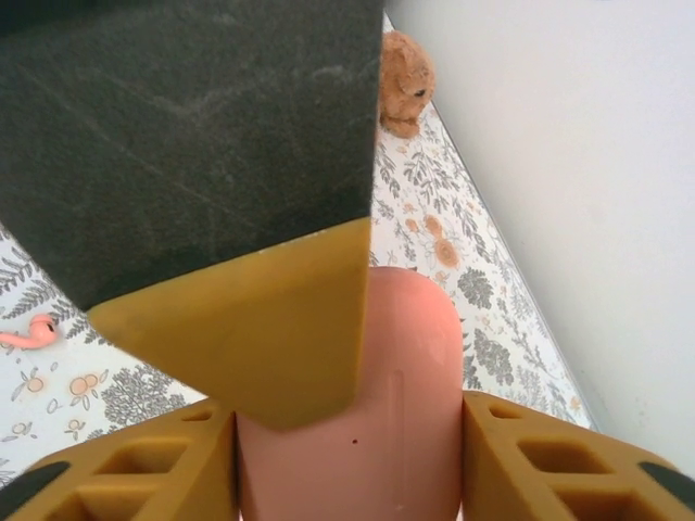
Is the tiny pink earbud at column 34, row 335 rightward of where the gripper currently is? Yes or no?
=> No.
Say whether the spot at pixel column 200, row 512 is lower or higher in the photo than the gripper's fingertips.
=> Lower.
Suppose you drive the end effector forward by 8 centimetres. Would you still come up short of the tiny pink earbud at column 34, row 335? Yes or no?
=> Yes.
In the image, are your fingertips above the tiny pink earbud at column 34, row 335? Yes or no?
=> No.
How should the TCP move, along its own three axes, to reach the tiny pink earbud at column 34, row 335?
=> Left by 21.0 centimetres / down by 9.9 centimetres / forward by 16.2 centimetres.
